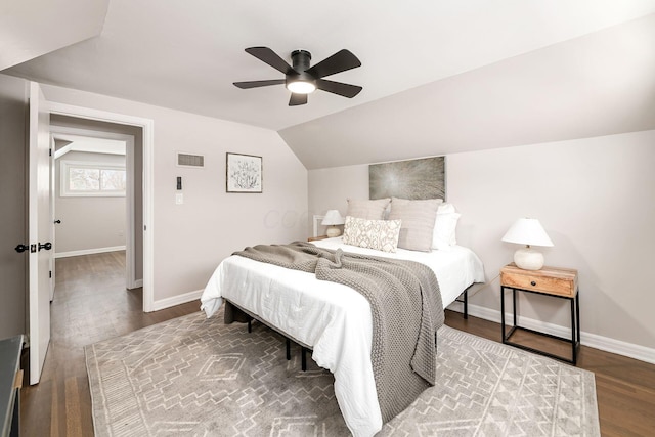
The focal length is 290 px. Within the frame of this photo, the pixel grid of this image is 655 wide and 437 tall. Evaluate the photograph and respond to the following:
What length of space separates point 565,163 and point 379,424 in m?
2.63

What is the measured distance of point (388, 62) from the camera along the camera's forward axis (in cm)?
219

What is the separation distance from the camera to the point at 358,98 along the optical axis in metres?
2.94

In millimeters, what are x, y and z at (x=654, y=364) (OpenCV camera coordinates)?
(2489, 1114, 2178)

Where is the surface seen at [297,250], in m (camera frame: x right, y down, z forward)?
(-0.28, 0.30, 2.68)

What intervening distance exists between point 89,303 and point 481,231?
15.3 feet

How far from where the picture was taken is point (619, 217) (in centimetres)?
231

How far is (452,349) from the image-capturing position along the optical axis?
7.80 ft

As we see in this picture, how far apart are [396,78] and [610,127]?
1733 mm

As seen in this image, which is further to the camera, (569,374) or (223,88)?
(223,88)

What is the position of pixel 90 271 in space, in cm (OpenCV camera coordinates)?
(-415, 93, 501)

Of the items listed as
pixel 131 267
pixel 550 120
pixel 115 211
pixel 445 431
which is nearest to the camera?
pixel 445 431

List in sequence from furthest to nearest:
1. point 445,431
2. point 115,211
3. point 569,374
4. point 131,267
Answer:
point 115,211, point 131,267, point 569,374, point 445,431

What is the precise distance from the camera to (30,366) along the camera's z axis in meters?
1.96

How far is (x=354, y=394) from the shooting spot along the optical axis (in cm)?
139

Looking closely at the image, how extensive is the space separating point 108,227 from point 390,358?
7.67 metres

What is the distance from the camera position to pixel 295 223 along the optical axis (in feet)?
15.8

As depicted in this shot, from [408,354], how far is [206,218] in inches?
116

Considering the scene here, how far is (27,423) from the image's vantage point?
1608 millimetres

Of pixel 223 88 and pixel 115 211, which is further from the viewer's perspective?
pixel 115 211

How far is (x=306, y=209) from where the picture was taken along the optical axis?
4973mm

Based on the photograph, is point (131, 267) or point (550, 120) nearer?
point (550, 120)

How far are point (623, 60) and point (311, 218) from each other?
3936 mm
